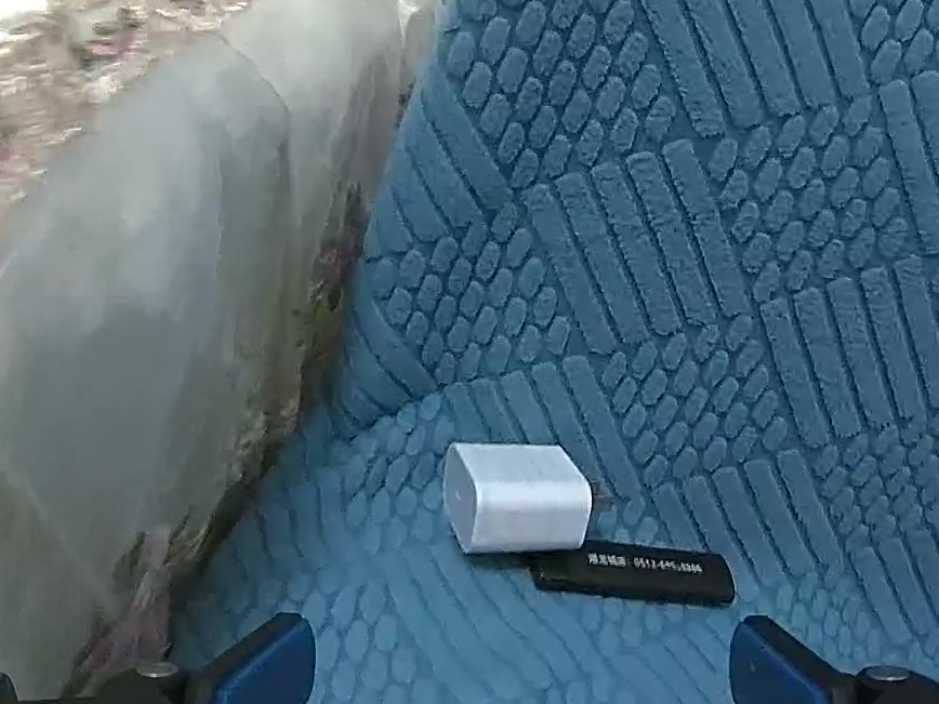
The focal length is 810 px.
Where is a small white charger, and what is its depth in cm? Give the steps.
Pixel: (504, 495)
Endpoints: (445, 498), (594, 498)
Size in pixels = 594 - 445 = 149 px
True size ≈ 5.4 cm
Depth = focal length × true size / size in pixels = 810 × 5.4 / 149 = 29.4 cm
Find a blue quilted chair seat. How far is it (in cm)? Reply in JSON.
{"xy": [883, 158], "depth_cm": 23.6}
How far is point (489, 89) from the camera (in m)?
0.24
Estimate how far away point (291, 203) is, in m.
0.24
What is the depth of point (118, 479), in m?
0.16
